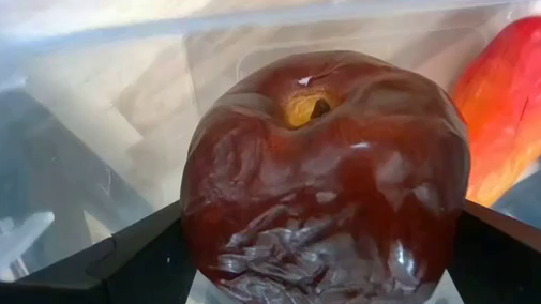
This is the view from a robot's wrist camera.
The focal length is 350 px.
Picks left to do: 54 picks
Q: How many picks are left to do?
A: There are 54 picks left to do.
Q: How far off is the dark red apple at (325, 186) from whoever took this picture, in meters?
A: 0.071
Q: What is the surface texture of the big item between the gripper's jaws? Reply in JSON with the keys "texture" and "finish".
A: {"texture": "wrinkled", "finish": "shiny"}
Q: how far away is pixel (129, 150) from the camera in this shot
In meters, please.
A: 0.222
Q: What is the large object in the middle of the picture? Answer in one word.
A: Apple
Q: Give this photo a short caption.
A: Gripper holding fruit over a clear bin
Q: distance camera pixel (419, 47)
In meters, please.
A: 0.201
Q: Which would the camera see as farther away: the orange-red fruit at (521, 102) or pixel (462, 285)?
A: orange-red fruit at (521, 102)
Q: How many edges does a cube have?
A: A cube has 12 edges.
